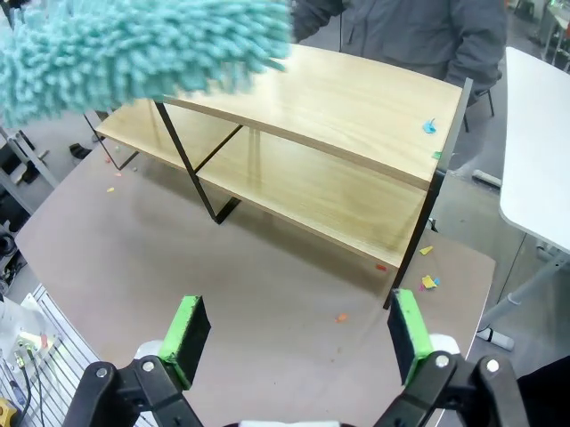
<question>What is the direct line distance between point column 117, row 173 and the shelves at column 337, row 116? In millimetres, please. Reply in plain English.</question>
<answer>The estimated distance from the shelves at column 337, row 116 to point column 117, row 173 is 749 millimetres.</answer>
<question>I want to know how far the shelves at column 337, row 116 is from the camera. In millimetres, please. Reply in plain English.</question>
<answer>The shelves at column 337, row 116 is at a depth of 357 millimetres.</answer>
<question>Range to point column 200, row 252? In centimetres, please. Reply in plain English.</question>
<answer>The z-distance from the camera to point column 200, row 252 is 67.4 centimetres.</answer>
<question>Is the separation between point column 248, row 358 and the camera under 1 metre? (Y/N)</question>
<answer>Y</answer>
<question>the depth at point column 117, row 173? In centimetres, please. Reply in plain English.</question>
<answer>From the viewpoint of this photo, point column 117, row 173 is 85.6 centimetres away.</answer>
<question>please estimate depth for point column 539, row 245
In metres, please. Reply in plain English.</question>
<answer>The camera sees point column 539, row 245 at a depth of 1.380 metres.</answer>
